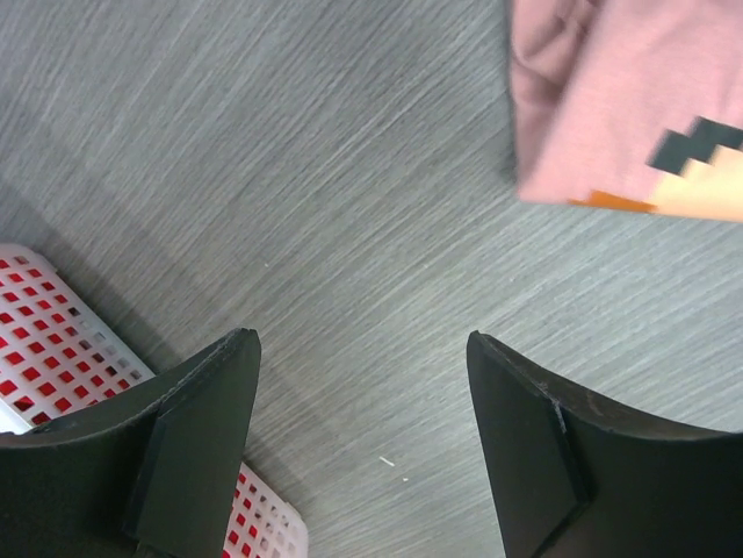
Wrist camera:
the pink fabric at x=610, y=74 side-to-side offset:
9.4 centimetres right.
